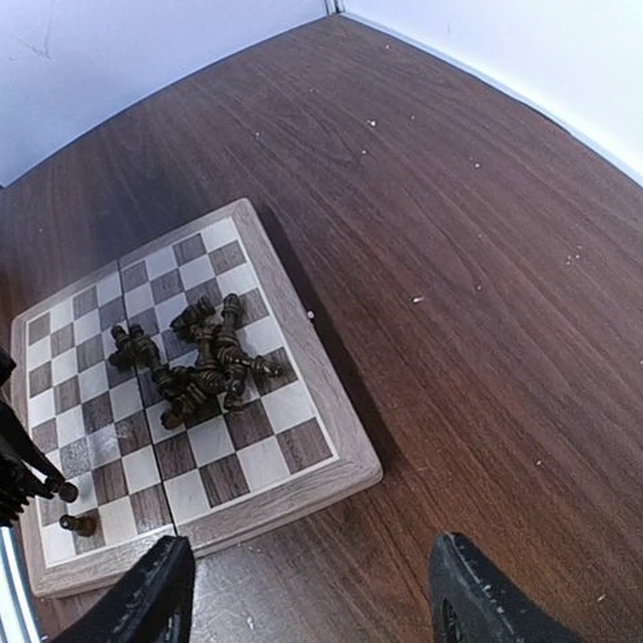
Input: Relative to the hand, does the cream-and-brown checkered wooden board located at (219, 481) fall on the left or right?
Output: Left, as far as I can tell.
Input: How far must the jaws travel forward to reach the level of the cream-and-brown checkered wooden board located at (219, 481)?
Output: It's 158 millimetres.
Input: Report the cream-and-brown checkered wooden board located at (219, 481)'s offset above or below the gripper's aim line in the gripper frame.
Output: Go 129 millimetres down.
